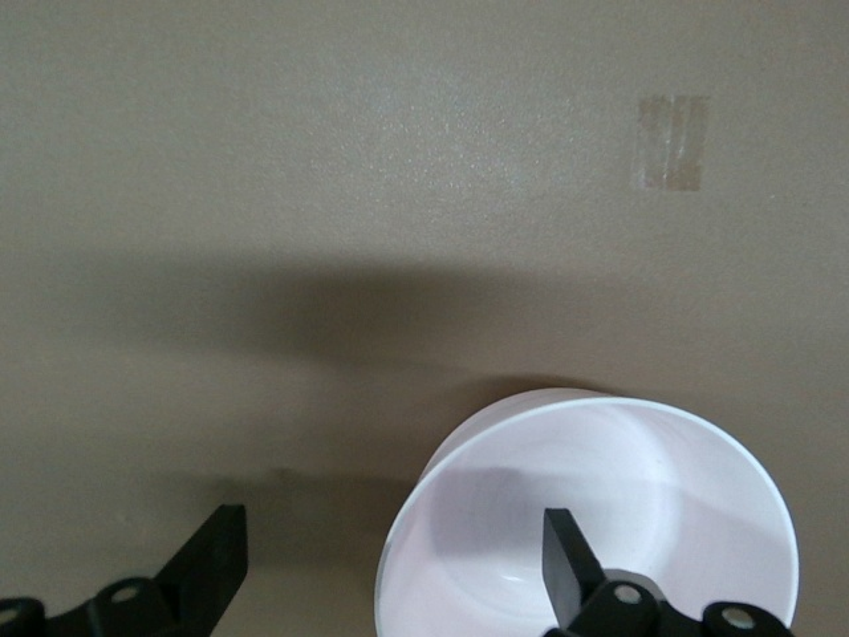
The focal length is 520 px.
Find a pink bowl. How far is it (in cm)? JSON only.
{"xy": [663, 478], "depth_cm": 18.2}
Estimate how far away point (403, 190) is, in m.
0.17
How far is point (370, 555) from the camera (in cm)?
18.6
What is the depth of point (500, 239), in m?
0.17
